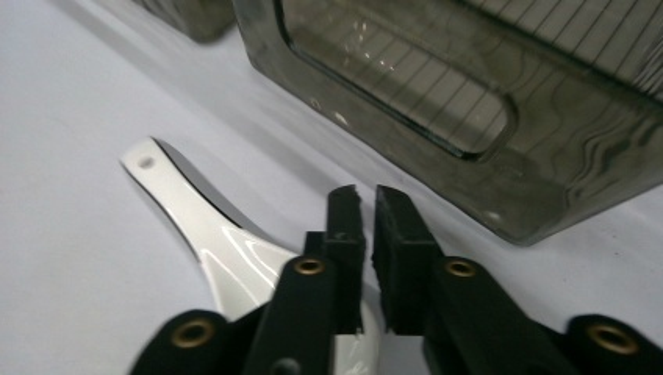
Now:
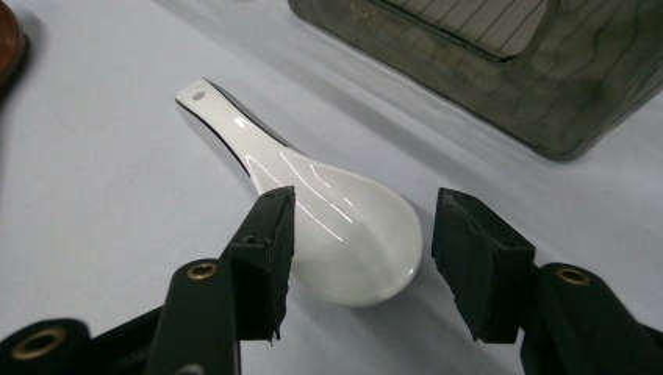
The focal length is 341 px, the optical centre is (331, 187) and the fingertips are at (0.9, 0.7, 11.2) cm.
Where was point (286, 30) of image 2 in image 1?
[247, 85]
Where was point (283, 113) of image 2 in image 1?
[240, 181]
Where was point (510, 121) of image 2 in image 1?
[471, 203]
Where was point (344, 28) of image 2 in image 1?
[307, 93]
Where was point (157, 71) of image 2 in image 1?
[100, 124]
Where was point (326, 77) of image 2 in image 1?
[287, 142]
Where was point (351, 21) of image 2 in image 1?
[313, 88]
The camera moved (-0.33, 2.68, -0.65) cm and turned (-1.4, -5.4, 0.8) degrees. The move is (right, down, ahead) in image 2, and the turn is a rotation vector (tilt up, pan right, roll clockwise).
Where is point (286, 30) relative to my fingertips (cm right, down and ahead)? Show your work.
Match in image 1: (247, 85)
Lens distortion: small
Without the rotation = (247, 85) rotated by (1.4, 5.4, -0.8) degrees = (278, 79)
Parallax in y = 79 - 30 = 49 px
Pixels from centre = 79 - 187 = -108 px
Depth = (focal length * move down - pixels from centre * move ahead) / parallax = (341 * 2.68 - (-108) * (-0.65)) / 49 = (913.88 - 70.2) / 49 = 843.68 / 49 = 17.2 cm
Right of the camera = (x - centre x) * depth / focal length = (286 - 331) * 17.2 / 341 = -2.3 cm
Down from the camera = (y - centre y) * depth / focal length = (30 - 187) * 17.2 / 341 = -7.9 cm
Offset = (right, down, depth) - fingertips = (-2.3, -7.9, 17.2) - (0.9, 0.7, 11.2) = (-3.2, -8.6, 6.0) cm
If I closed now, would that point be between the fingertips? no
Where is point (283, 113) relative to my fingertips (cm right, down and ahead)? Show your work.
Match in image 1: (240, 181)
Lens distortion: small
Without the rotation = (240, 181) rotated by (1.4, 5.4, -0.8) degrees = (274, 174)
Parallax in y = 174 - 113 = 61 px
Pixels from centre = 174 - 187 = -13 px
Depth = (focal length * move down - pixels from centre * move ahead) / parallax = (341 * 2.68 - (-13) * (-0.65)) / 61 = (913.88 - 8.45) / 61 = 905.43 / 61 = 14.8 cm
Right of the camera = (x - centre x) * depth / focal length = (283 - 331) * 14.8 / 341 = -2.1 cm
Down from the camera = (y - centre y) * depth / focal length = (113 - 187) * 14.8 / 341 = -3.2 cm
Offset = (right, down, depth) - fingertips = (-2.1, -3.2, 14.8) - (0.9, 0.7, 11.2) = (-3.0, -3.9, 3.6) cm
If I closed now, would that point be between the fingertips? no
